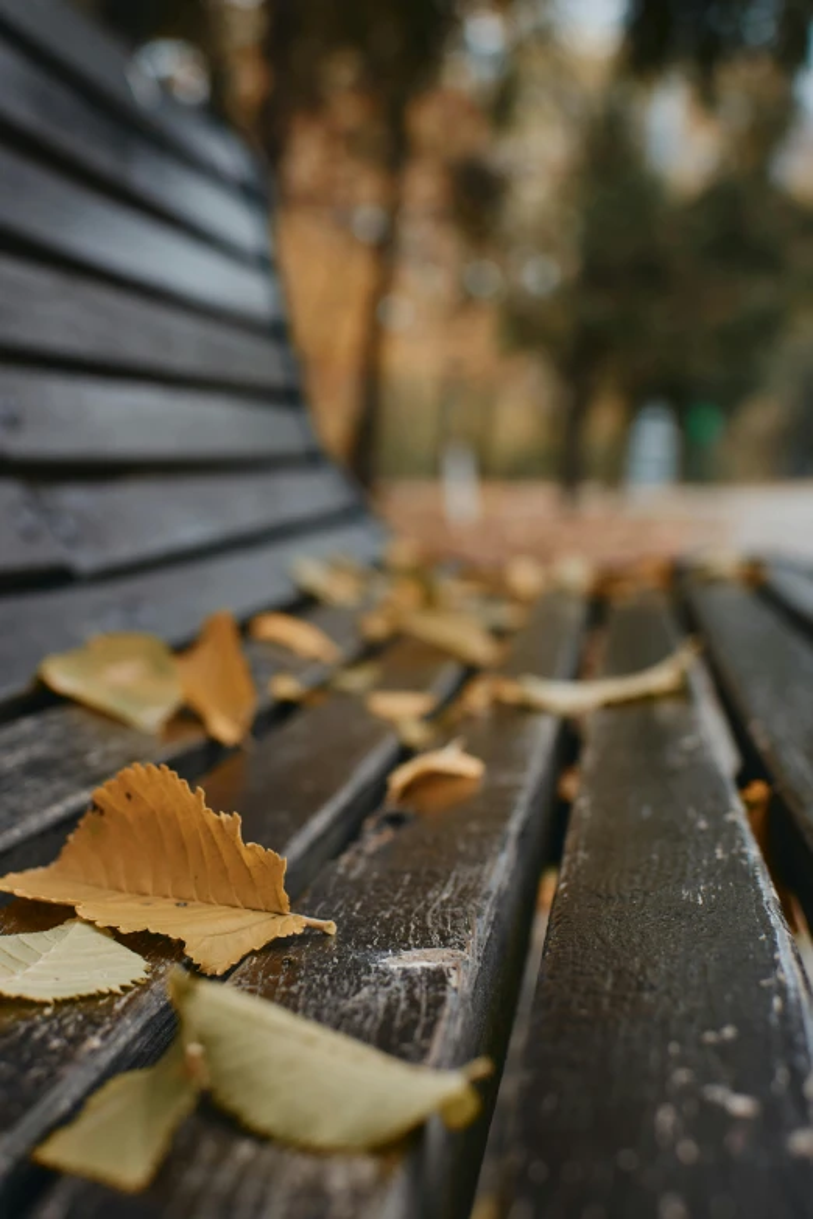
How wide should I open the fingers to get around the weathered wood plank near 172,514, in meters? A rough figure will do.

0.06

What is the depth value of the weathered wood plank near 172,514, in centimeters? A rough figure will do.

103

